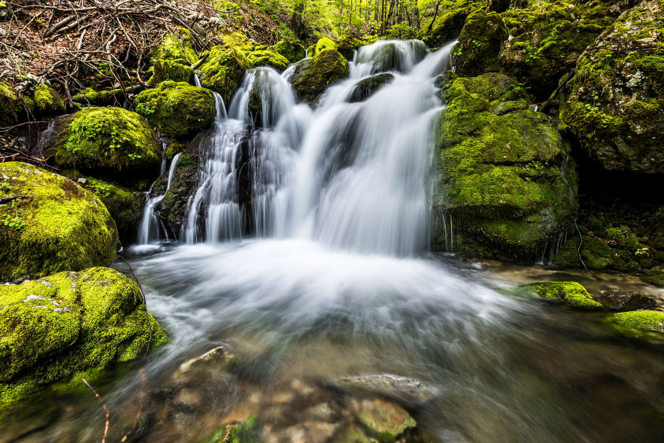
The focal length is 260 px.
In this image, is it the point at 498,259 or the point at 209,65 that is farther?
the point at 209,65

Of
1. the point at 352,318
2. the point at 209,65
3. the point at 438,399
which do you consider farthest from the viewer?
the point at 209,65

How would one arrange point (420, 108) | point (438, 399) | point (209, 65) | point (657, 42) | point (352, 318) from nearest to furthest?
point (438, 399) → point (352, 318) → point (657, 42) → point (420, 108) → point (209, 65)

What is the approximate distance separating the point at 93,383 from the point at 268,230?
14.9 feet

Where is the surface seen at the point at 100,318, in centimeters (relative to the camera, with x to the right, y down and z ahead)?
(-184, 77, 208)

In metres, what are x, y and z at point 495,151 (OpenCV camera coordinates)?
(2.78, -1.18, 4.45)

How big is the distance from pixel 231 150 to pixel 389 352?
19.7ft

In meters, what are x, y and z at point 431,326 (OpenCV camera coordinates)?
(1.15, 1.20, 3.00)

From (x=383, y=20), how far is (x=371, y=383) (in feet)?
56.1

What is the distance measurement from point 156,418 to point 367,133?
6.01m

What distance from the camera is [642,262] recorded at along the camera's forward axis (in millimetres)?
3871

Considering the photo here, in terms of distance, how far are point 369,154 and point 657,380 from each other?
16.8 ft

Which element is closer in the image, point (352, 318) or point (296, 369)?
point (296, 369)

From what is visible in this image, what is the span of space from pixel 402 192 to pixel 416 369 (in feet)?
11.3

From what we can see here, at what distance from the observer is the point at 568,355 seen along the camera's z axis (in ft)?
7.80

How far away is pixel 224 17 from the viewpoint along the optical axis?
12602mm

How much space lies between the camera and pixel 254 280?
4223 millimetres

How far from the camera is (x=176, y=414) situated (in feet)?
5.62

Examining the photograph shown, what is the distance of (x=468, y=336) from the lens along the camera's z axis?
2.81m

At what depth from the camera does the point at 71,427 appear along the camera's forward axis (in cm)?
162

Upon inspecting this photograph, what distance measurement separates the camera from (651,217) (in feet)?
14.0

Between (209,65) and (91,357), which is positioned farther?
(209,65)

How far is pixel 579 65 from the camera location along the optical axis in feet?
14.8
